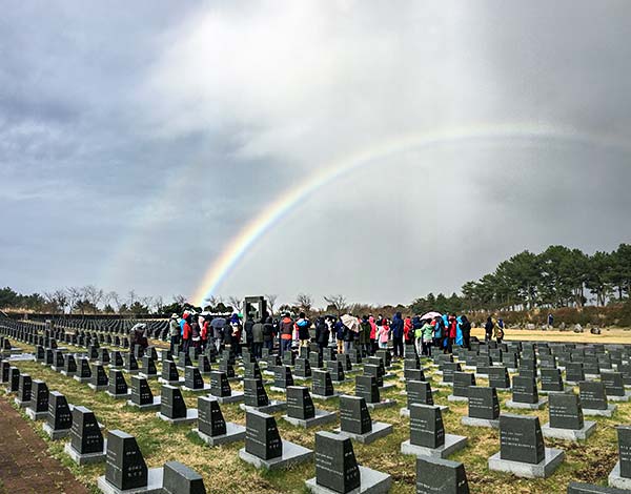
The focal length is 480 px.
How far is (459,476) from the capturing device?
468 centimetres

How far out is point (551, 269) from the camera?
55969mm

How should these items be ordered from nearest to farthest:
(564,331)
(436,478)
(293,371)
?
1. (436,478)
2. (293,371)
3. (564,331)

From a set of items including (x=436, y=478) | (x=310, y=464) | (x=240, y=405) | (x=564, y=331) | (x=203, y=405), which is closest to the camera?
(x=436, y=478)

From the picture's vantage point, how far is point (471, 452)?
294 inches

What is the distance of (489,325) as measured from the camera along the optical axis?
2469cm

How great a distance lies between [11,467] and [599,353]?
727 inches

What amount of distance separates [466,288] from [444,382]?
57.2 m

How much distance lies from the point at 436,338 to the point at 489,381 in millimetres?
7811

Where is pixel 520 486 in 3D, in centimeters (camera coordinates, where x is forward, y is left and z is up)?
(614, -265, -309)

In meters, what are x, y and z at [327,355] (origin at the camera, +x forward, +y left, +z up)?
(17.56, -0.45, -4.02)

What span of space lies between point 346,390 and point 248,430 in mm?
5660

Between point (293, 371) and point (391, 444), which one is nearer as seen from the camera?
point (391, 444)

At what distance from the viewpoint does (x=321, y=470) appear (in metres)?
5.98

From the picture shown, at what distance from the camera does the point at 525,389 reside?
34.4 ft

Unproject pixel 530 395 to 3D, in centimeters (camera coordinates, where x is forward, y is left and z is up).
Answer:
(1039, -470, -326)

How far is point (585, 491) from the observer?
388 cm

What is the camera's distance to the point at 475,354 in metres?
17.7

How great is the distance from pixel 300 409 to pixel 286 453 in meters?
2.03

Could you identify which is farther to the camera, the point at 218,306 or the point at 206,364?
the point at 218,306

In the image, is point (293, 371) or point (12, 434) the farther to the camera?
point (293, 371)

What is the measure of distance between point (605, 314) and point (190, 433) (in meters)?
45.0

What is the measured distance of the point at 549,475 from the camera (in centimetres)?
646
